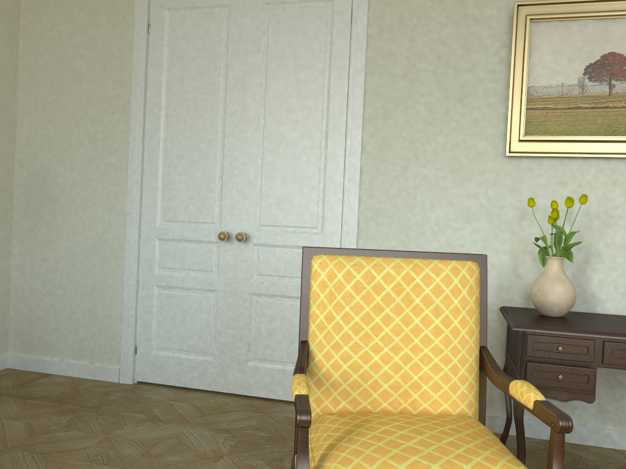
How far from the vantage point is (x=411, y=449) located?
4.74 ft

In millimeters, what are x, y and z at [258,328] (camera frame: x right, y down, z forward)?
(-355, 616, 3557)

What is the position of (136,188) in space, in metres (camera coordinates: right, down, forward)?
(-1.22, -0.32, 3.74)

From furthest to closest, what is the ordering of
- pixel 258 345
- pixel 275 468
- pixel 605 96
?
pixel 258 345, pixel 605 96, pixel 275 468

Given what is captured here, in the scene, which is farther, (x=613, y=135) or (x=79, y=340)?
(x=79, y=340)

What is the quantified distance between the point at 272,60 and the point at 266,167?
0.69 meters

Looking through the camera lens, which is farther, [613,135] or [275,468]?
[613,135]

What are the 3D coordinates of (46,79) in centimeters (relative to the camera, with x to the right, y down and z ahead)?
(-193, -112, 393)

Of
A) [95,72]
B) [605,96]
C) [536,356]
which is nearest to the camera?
[536,356]

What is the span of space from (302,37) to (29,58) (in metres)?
2.07

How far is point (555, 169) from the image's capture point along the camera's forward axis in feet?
10.1

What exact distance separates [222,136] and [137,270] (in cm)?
110

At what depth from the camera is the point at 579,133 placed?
120 inches

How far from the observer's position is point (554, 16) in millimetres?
3027

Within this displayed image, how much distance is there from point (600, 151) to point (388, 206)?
1211mm

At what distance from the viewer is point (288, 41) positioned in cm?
350

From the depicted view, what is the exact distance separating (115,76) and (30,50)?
74 centimetres

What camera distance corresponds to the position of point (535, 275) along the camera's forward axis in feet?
10.3

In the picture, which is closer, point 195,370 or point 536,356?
point 536,356

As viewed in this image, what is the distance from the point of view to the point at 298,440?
1.37 metres

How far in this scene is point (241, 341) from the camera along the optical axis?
3.58 m

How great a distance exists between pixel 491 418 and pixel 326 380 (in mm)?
1776

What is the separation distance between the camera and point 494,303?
3179 millimetres
